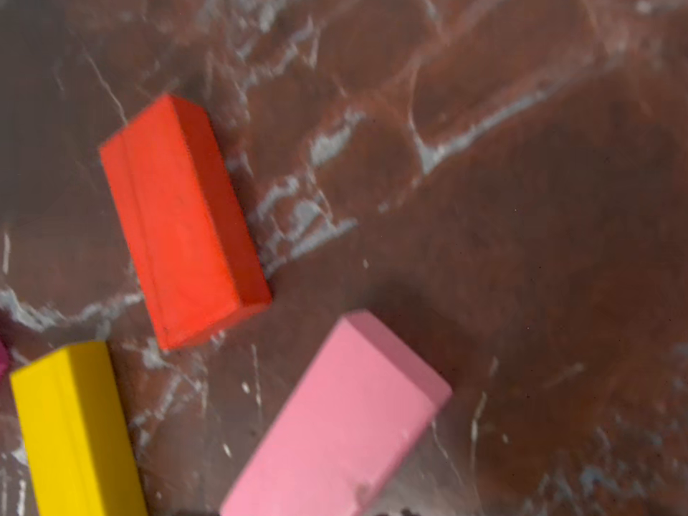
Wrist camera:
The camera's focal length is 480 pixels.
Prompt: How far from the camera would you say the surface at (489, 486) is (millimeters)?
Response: 110

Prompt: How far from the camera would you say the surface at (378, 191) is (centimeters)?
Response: 12.3

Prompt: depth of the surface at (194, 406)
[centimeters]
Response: 15.1

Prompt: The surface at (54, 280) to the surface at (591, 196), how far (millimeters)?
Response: 175

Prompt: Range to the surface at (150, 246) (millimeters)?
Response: 139

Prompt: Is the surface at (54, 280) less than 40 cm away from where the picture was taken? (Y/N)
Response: Y

